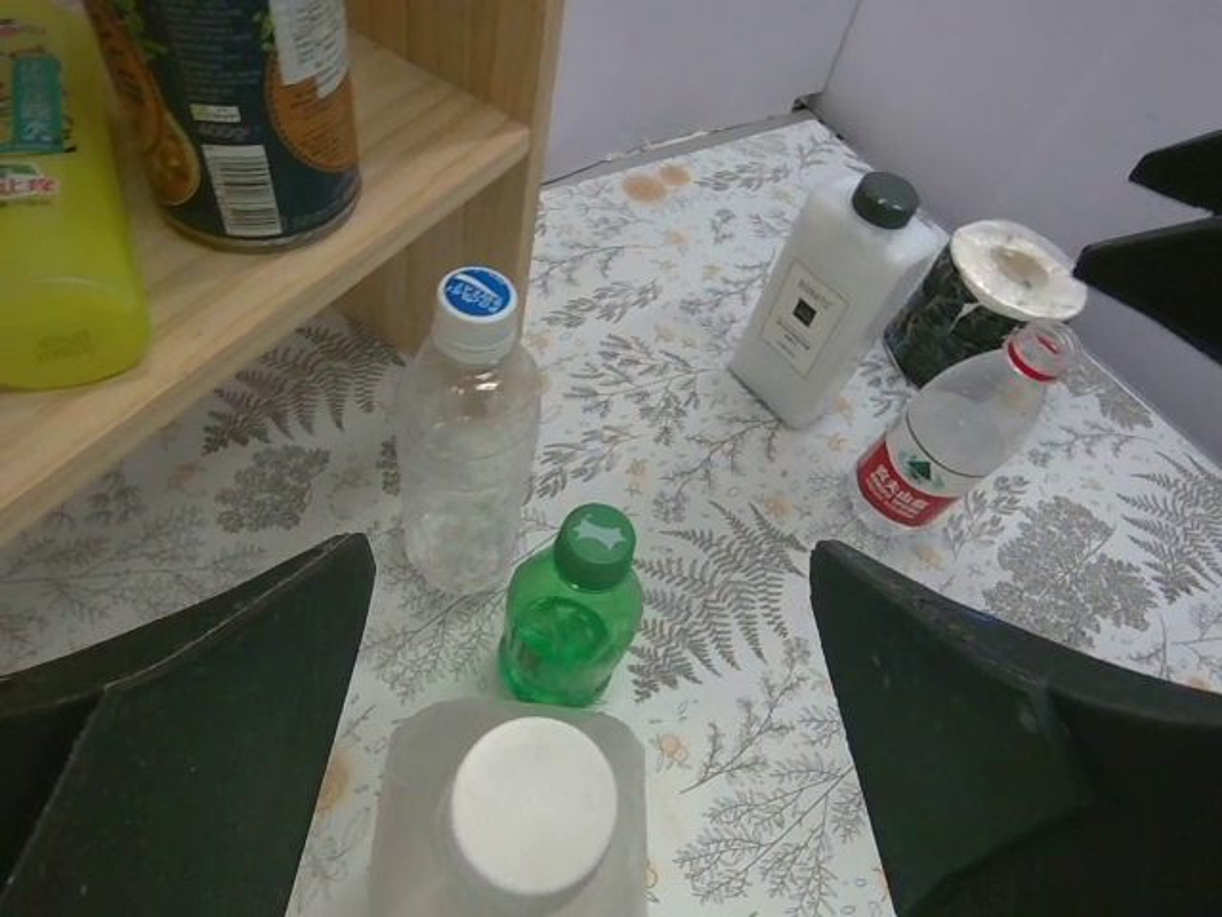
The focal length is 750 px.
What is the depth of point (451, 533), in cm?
36.8
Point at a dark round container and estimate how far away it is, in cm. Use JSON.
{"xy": [984, 289], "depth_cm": 51.1}
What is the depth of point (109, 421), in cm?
21.9
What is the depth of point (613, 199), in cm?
66.0
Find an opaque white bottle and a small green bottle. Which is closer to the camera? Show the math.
Opaque white bottle: pixel (831, 297), depth ≈ 45.8 cm
Small green bottle: pixel (569, 621), depth ≈ 30.9 cm
Comparison: 30.9 < 45.8
Answer: small green bottle
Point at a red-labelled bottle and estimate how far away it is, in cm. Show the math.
Pixel: (949, 436)
Edges: (870, 510), (1067, 331)
Apparent span = sqrt((1067 - 870)^2 + (510 - 331)^2) = 266 px
Actual span ≈ 15.5 cm
Distance = focal length * actual span / apparent span = 750 * 15.5 / 266 = 43.7 cm
